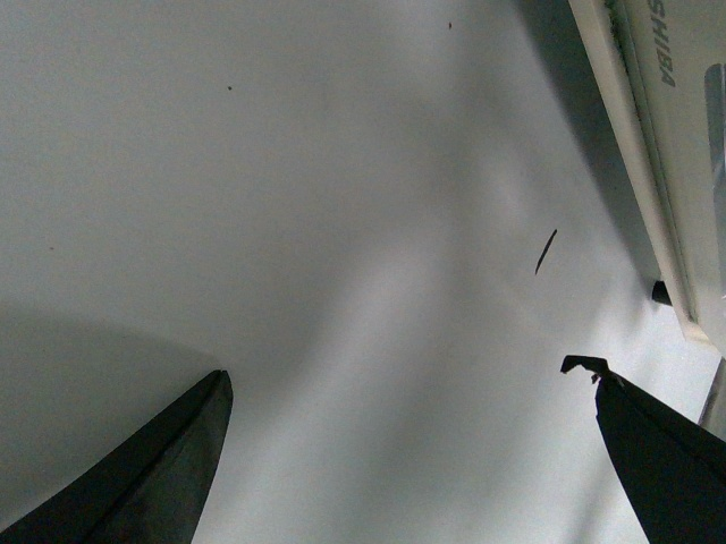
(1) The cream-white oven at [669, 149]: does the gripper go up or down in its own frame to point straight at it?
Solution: up
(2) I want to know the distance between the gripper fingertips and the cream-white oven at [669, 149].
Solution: about 0.125 metres
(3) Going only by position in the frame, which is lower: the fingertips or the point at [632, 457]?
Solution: the point at [632, 457]
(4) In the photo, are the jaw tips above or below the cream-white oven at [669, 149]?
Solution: below
